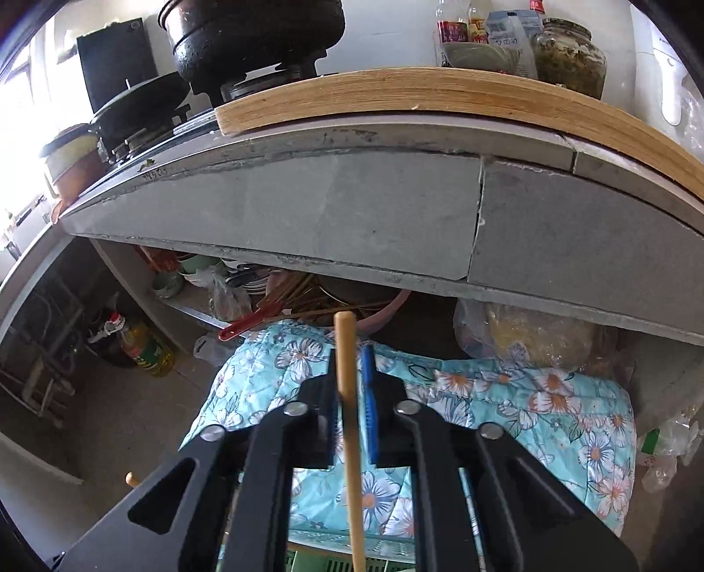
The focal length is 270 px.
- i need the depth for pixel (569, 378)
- 24.9 cm or so.
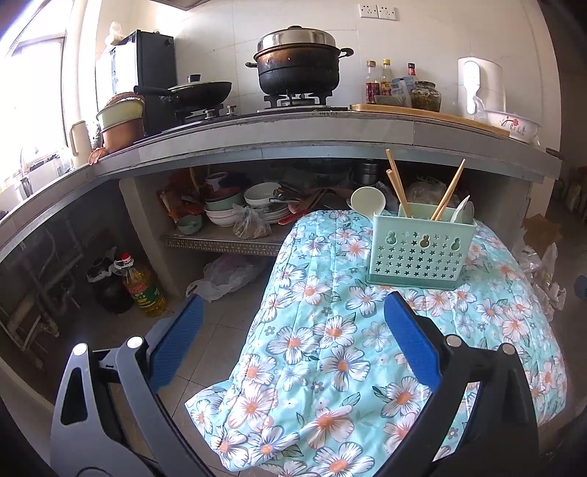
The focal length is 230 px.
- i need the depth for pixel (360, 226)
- 54.8 cm or so.
